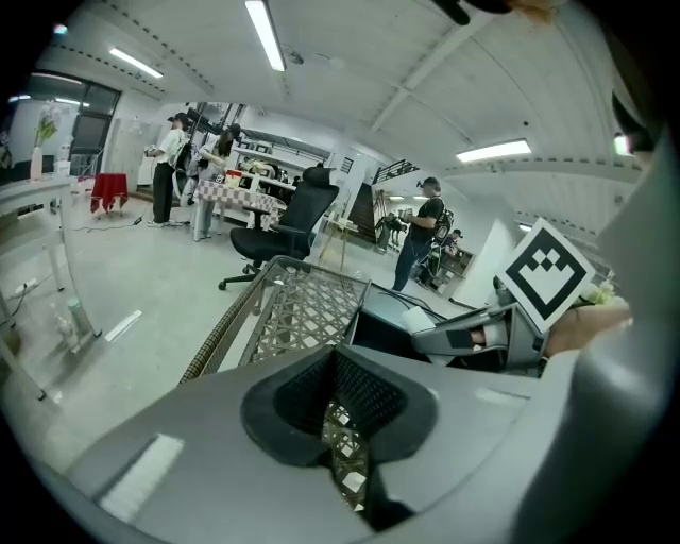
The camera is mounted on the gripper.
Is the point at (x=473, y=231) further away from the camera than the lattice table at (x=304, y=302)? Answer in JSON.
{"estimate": true}
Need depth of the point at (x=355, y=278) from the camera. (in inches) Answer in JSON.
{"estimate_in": 22.9}
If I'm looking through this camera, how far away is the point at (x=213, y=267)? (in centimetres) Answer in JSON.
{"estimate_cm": 137.1}
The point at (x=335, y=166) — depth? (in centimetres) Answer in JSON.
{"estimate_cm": 302.9}
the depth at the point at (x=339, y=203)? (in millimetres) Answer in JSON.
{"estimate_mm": 5927}
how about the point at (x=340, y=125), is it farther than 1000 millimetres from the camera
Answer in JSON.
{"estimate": true}
